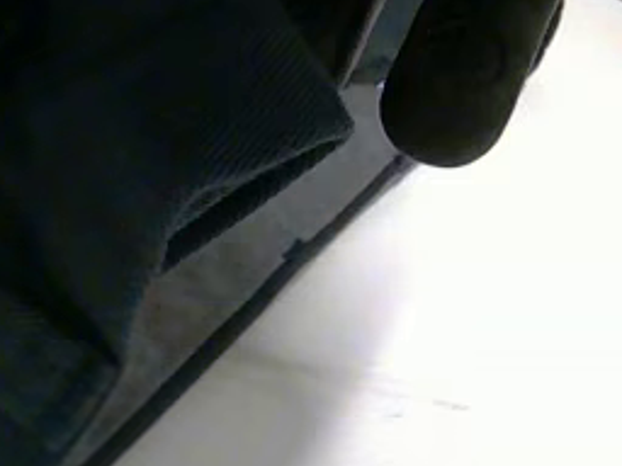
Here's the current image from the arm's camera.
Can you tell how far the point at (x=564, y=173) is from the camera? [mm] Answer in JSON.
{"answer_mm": 346}

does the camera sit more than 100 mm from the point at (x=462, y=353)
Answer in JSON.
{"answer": true}

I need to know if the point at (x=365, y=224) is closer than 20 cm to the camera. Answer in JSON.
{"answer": false}

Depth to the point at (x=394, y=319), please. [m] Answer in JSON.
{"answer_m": 0.226}

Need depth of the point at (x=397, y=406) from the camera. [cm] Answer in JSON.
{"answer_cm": 20.3}

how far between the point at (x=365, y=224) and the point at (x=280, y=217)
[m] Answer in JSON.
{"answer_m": 0.028}

